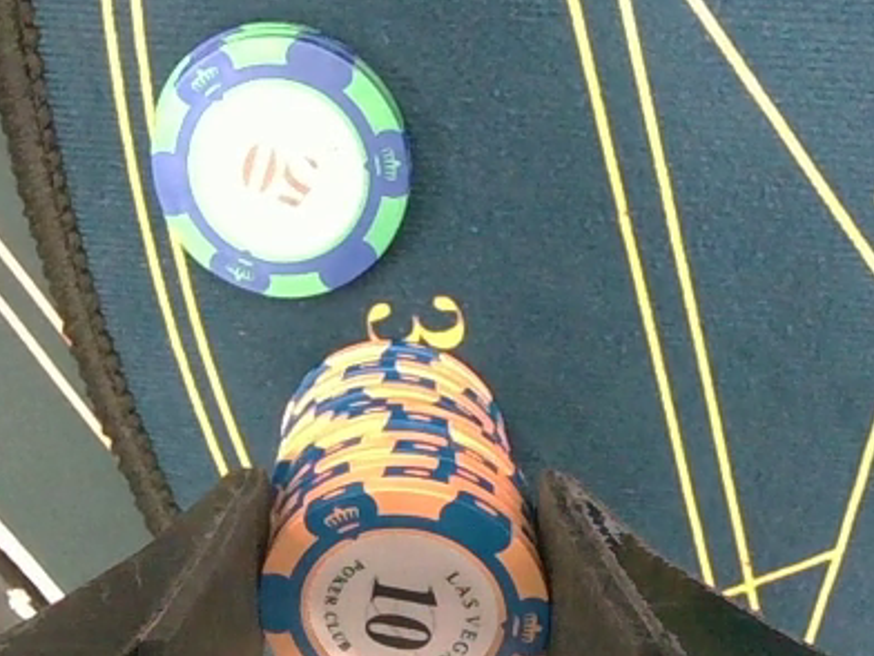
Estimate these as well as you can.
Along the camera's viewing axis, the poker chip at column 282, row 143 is 14.5 cm out.
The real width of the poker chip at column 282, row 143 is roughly 3.9 cm.
